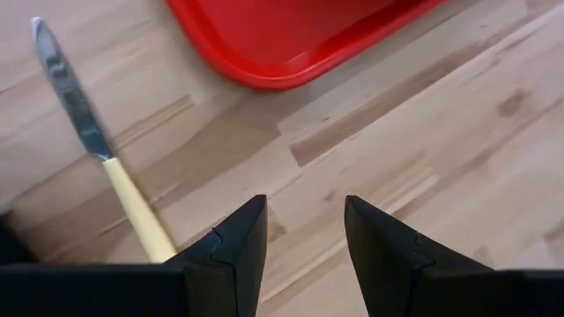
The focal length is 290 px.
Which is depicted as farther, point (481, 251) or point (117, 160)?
point (481, 251)

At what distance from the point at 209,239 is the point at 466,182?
0.304 meters

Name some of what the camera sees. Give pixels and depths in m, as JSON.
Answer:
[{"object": "knife", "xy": [132, 198], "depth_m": 0.221}]

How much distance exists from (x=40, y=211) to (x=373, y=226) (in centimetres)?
24.7

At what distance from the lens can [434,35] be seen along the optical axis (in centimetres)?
26.3

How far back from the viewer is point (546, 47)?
0.955 feet

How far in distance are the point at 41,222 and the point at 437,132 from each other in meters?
0.347

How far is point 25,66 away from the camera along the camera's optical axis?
19.9cm

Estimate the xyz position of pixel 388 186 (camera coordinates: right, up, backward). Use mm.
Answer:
(100, -25, -274)

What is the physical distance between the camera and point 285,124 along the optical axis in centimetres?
24.4

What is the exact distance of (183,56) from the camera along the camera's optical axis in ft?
0.720

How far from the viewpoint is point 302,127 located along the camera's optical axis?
0.813 ft

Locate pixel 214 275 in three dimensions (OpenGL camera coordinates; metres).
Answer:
(-0.012, -0.020, -0.051)

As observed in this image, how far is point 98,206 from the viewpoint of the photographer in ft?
0.721

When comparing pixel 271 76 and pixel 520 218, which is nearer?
pixel 271 76

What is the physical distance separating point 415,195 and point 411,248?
23.9cm

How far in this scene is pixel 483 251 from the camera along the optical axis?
30.9 cm

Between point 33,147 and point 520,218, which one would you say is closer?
point 33,147
